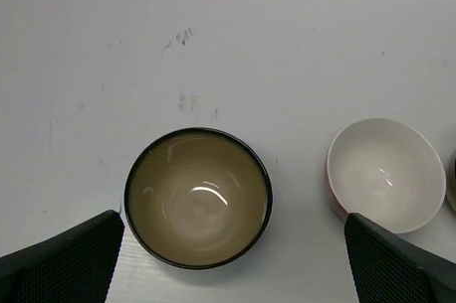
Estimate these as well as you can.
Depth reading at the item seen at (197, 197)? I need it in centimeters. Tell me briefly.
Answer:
Looks like 38 cm.
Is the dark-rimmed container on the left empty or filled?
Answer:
It is empty.
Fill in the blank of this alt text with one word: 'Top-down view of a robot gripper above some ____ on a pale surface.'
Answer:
Bowls
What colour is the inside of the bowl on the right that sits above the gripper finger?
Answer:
White
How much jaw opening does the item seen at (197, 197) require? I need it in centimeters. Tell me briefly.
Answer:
Maybe 12 cm.
